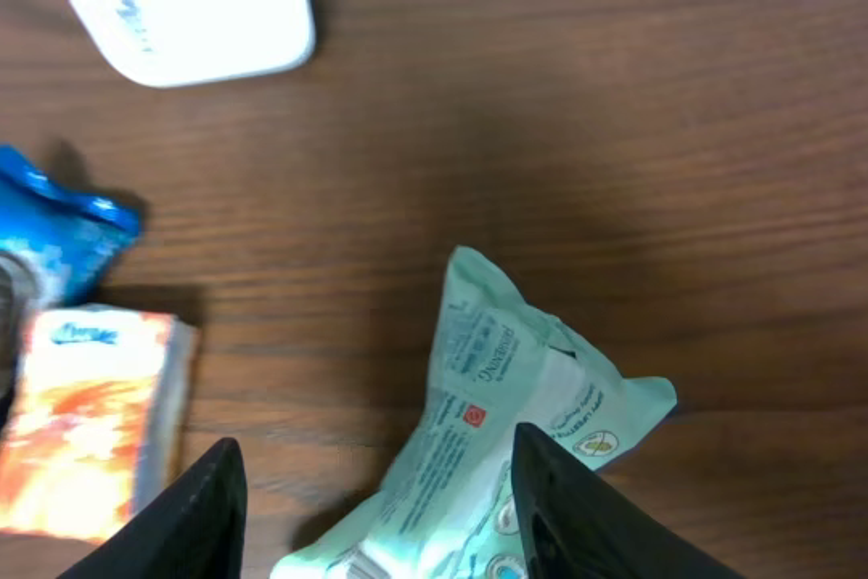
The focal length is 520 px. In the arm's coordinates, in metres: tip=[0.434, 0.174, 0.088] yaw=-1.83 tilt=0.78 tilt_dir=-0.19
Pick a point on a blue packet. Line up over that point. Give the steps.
Blue packet: at (42, 235)
Going straight down, the gripper lands at: (385, 477)
Offset right in the image ≈ -0.120 m
Offset up in the image ≈ 0.080 m
Image right, in the arm's axes = (cos(yaw), sin(yaw)) = (cos(-1.83), sin(-1.83)) = (-0.256, -0.967)
Image up, in the arm's axes = (-sin(yaw), cos(yaw)) = (0.967, -0.256)
Move = offset right · image right + offset up · image up = -0.120 · (-0.256, -0.967) + 0.080 · (0.967, -0.256) = (0.108, 0.096) m
New position = tip + move = (0.434, 0.174) + (0.108, 0.096) = (0.542, 0.270) m
Distance to move = √(0.108² + 0.096²) = 0.144 m
Already lined up (within 0.02 m)? 0.144 ≥ 0.02, so no
